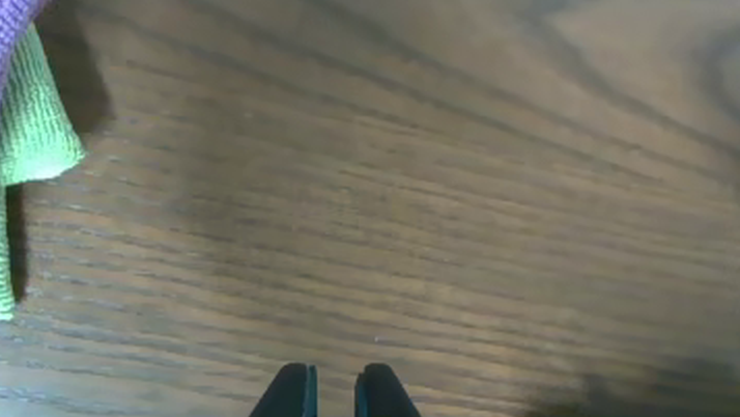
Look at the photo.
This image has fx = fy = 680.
1. Nearer to camera: the spot at 653,378, or the spot at 251,322?
The spot at 251,322, it seems.
2. Would the spot at 428,366 be more than 0.45 meters from the camera in this shot? Write 1 for yes and 0 for no.
0
3. Which is nearer to us in this shot, the spot at 83,127 or the spot at 461,372?
That would be the spot at 83,127.
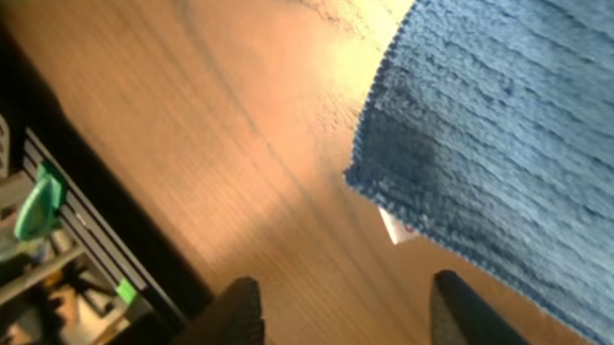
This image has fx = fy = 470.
4. Nearer to camera: the small white tag at 391,226, or the spot at 320,332?
The small white tag at 391,226, it seems.
5. Would the spot at 13,155 be more than 0.1 meters from the camera in this shot? Write 1 for yes and 0 for no.
1
6. Which is nearer to us in this shot, the spot at 518,54 or the spot at 63,200?
That would be the spot at 518,54.
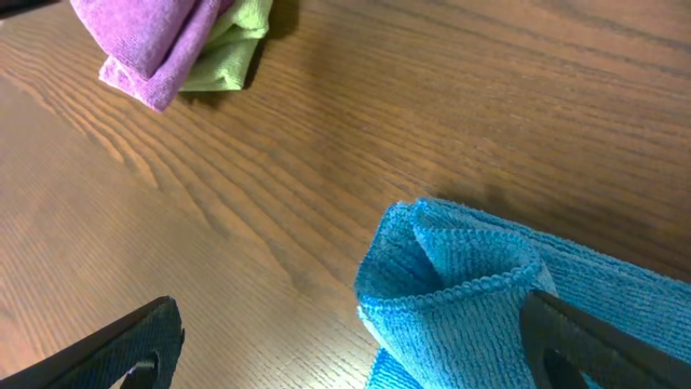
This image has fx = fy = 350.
7. Nearer to camera: the spot at 127,129, or the spot at 86,70?
The spot at 127,129, it seems.
8. Would the spot at 566,326 be more than 0.06 meters from the camera in this shot? Write 1 for yes and 0 for no.
1
9. Which is nearer to us in this shot, the spot at 245,316 or the spot at 75,316?
That would be the spot at 245,316.
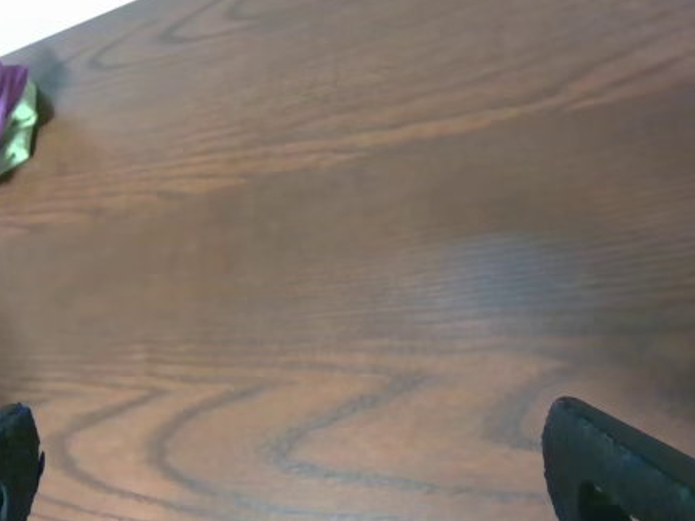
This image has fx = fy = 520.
10. Nearer to camera: the spot at 682,513, or the spot at 503,188?
The spot at 682,513, it seems.
11. Would the spot at 503,411 be more than 0.5 meters from the camera in this shot? Write 1 for yes and 0 for no.
0
12. Which is nearer to us in this shot, the spot at 509,512 or the spot at 116,278?
That would be the spot at 509,512.
